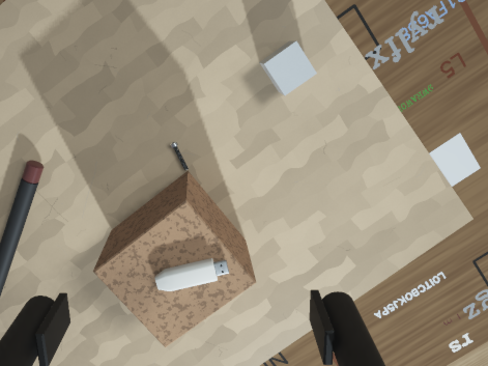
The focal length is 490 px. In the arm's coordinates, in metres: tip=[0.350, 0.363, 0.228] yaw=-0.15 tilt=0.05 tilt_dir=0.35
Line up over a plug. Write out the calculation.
Plug: pixel (191, 275)
Spot straight below the gripper: (192, 159)
Error right in the image ~ -0.002 m
Error up in the image ~ -0.047 m
Image right, in the arm's axes = (cos(yaw), sin(yaw)) = (cos(-0.15), sin(-0.15)) = (0.989, -0.149)
Image up, in the arm's axes = (-sin(yaw), cos(yaw)) = (0.149, 0.989)
Move = error right * image right + error up * image up = -0.002 * (0.989, -0.149) + (-0.047) * (0.149, 0.989) = (-0.009, -0.046) m
New position = tip + move = (0.350, 0.363) + (-0.009, -0.046) = (0.341, 0.317) m
Length of the move = sqrt((-0.009)**2 + (-0.046)**2) = 0.047 m
Lined up before moving (within 0.02 m)? 0.047 >= 0.02, so no
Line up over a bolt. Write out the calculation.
Bolt: pixel (179, 155)
Spot straight below the gripper: (192, 159)
Error right in the image ~ -0.009 m
Error up in the image ~ 0.004 m
Image right, in the arm's axes = (cos(yaw), sin(yaw)) = (cos(-0.15), sin(-0.15)) = (0.989, -0.149)
Image up, in the arm's axes = (-sin(yaw), cos(yaw)) = (0.149, 0.989)
Move = error right * image right + error up * image up = -0.009 * (0.989, -0.149) + 0.004 * (0.149, 0.989) = (-0.008, 0.005) m
New position = tip + move = (0.350, 0.363) + (-0.008, 0.005) = (0.342, 0.368) m
Length of the move = sqrt((-0.008)**2 + 0.005**2) = 0.009 m
Lined up before moving (within 0.02 m)? 0.009 < 0.02, so yes
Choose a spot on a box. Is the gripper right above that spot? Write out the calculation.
Box: pixel (172, 243)
Spot straight below the gripper: (192, 159)
Error right in the image ~ -0.012 m
Error up in the image ~ -0.032 m
Image right, in the arm's axes = (cos(yaw), sin(yaw)) = (cos(-0.15), sin(-0.15)) = (0.989, -0.149)
Image up, in the arm's axes = (-sin(yaw), cos(yaw)) = (0.149, 0.989)
Move = error right * image right + error up * image up = -0.012 * (0.989, -0.149) + (-0.032) * (0.149, 0.989) = (-0.017, -0.030) m
New position = tip + move = (0.350, 0.363) + (-0.017, -0.030) = (0.333, 0.333) m
Length of the move = sqrt((-0.017)**2 + (-0.030)**2) = 0.034 m
Lined up (within 0.02 m)? 0.034 >= 0.02, so no
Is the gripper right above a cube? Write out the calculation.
Cube: pixel (288, 67)
Spot straight below the gripper: (192, 159)
Error right in the image ~ 0.057 m
Error up in the image ~ 0.058 m
Image right, in the arm's axes = (cos(yaw), sin(yaw)) = (cos(-0.15), sin(-0.15)) = (0.989, -0.149)
Image up, in the arm's axes = (-sin(yaw), cos(yaw)) = (0.149, 0.989)
Move = error right * image right + error up * image up = 0.057 * (0.989, -0.149) + 0.058 * (0.149, 0.989) = (0.065, 0.049) m
New position = tip + move = (0.350, 0.363) + (0.065, 0.049) = (0.415, 0.412) m
Length of the move = sqrt(0.065**2 + 0.049**2) = 0.081 m
Lined up (within 0.02 m)? 0.081 >= 0.02, so no
